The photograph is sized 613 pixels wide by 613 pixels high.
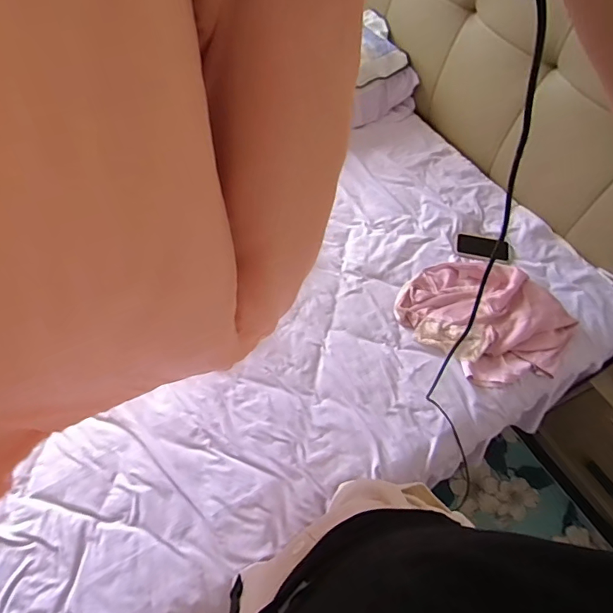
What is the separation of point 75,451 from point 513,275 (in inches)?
43.20

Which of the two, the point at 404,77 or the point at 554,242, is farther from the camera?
the point at 404,77

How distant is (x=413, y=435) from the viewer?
958 mm

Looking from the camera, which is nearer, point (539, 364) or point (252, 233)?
point (252, 233)

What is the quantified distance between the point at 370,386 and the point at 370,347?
0.336ft

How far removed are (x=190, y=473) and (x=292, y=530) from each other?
0.763 ft

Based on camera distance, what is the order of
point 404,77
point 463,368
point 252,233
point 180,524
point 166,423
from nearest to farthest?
1. point 252,233
2. point 180,524
3. point 166,423
4. point 463,368
5. point 404,77

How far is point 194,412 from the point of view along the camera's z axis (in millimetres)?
957

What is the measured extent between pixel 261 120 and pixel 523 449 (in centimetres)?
154.6

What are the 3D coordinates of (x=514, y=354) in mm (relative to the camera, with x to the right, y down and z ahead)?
(501, 116, 1051)

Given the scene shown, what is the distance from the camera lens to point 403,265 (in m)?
1.183

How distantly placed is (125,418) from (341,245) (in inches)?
27.39

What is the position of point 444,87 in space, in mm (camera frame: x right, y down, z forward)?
(432, -685, 1364)

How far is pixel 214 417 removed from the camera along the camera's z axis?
954mm

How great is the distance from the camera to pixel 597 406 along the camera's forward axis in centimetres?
117.1

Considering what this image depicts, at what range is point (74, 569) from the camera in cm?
80.2

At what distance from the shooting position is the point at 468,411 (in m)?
0.997

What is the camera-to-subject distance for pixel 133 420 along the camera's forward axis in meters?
0.940

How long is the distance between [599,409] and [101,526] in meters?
1.233

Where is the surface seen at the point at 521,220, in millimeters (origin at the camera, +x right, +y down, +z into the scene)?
(622, -250, 1267)

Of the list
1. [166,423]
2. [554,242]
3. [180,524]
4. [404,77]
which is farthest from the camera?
[404,77]

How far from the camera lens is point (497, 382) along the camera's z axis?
1.026 metres

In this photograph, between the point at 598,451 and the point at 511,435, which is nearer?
the point at 598,451
